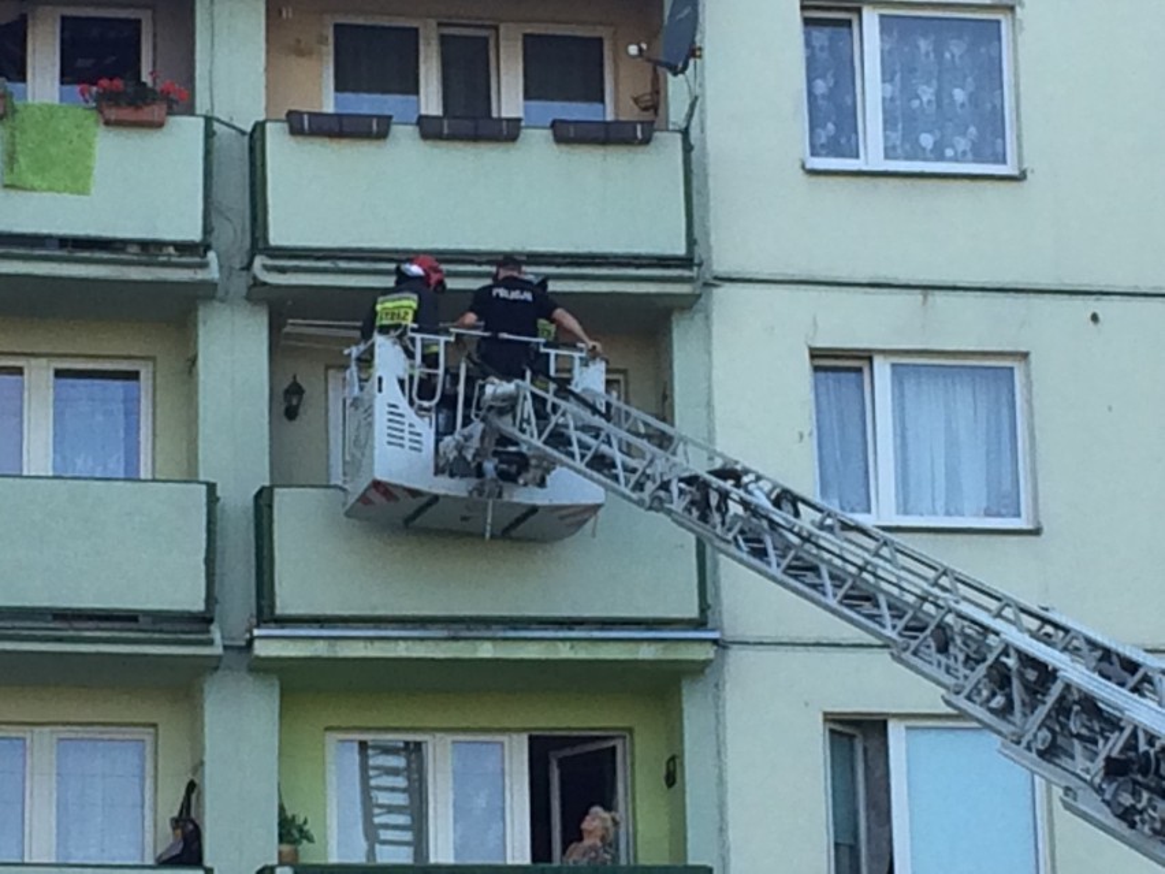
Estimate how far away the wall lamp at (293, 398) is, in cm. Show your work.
Edges: (297, 377), (287, 421)
Physical span ≈ 37.0 cm
Span in pixels = √((297 − 287)² + (421 − 377)²) = 45 px
Focal length ≈ 3860 px
Depth = focal length × physical span / span in pixels = 3860 × 37.0 / 45 = 3173.8 cm
